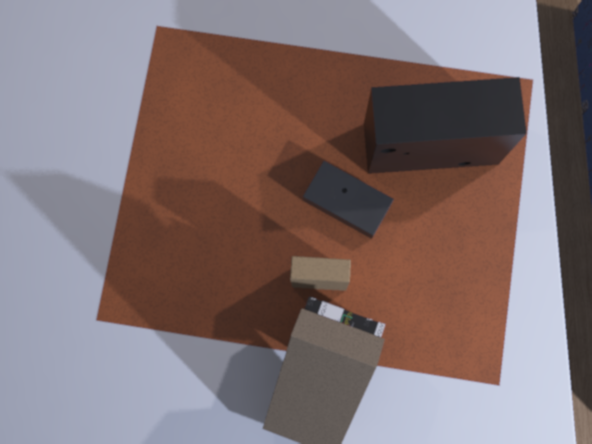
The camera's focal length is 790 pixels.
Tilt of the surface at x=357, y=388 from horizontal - 54 deg
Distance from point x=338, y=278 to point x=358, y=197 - 11 centimeters
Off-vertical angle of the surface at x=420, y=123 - 90 deg
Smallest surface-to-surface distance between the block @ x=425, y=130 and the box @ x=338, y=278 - 10 centimeters
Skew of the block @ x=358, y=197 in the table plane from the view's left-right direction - 30 deg
